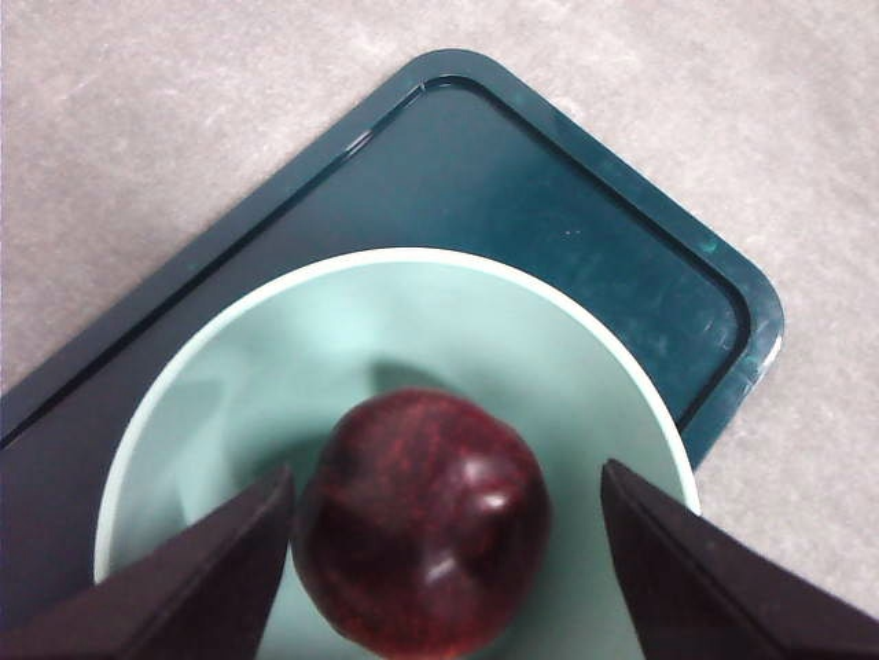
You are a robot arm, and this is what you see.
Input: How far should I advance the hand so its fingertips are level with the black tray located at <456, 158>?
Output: 125 mm
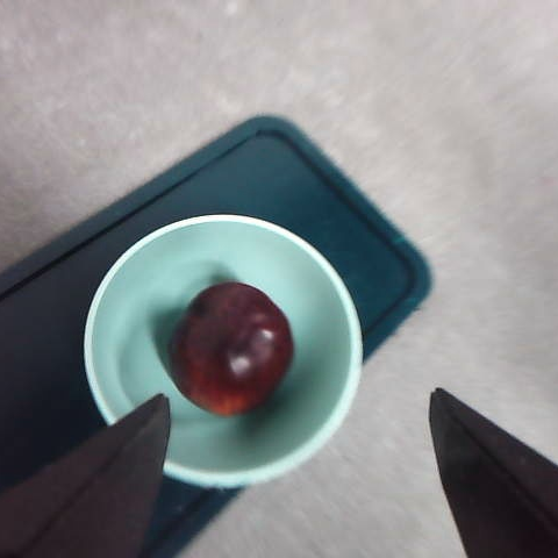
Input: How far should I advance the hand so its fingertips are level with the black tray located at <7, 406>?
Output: 112 mm
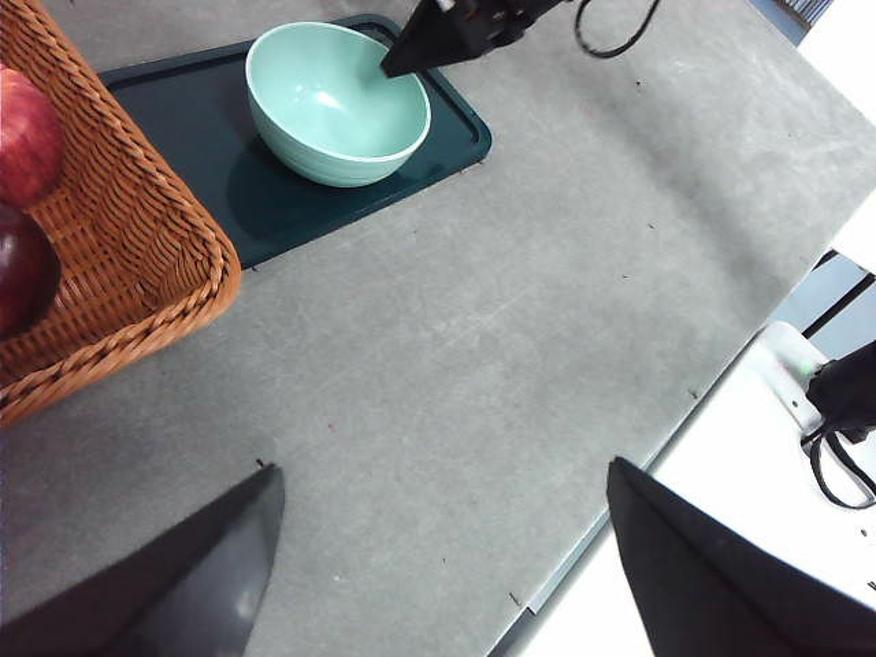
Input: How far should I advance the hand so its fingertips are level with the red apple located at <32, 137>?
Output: 205 mm
